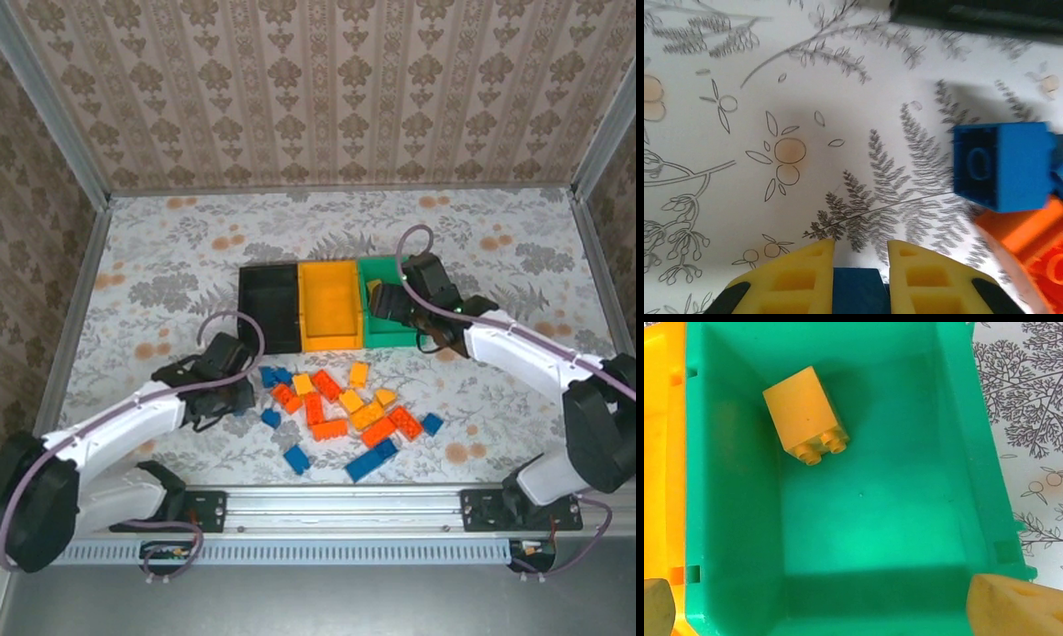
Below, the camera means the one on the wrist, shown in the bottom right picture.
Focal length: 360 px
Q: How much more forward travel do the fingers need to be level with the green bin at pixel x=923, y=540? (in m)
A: 0.081 meters or so.
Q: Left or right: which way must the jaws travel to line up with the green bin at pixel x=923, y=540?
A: I'm going with right.
